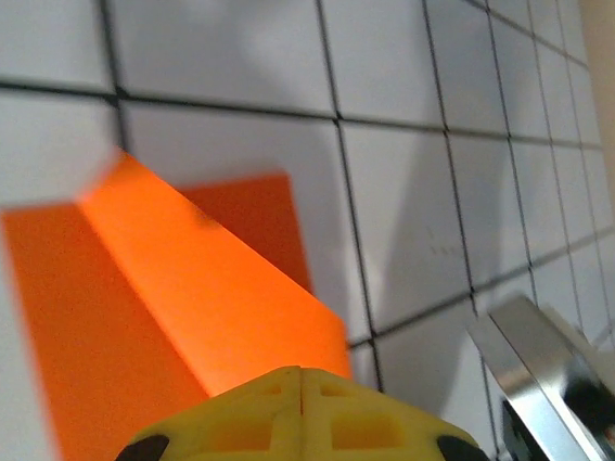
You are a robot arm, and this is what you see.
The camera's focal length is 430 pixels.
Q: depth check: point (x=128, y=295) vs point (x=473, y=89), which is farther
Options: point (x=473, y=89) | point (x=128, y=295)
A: point (x=473, y=89)
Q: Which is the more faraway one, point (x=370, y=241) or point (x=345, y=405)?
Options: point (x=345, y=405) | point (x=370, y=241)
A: point (x=370, y=241)
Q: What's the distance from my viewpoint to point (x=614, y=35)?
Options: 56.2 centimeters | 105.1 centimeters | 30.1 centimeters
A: 56.2 centimeters
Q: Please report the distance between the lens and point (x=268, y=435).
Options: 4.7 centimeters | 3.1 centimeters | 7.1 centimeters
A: 7.1 centimeters
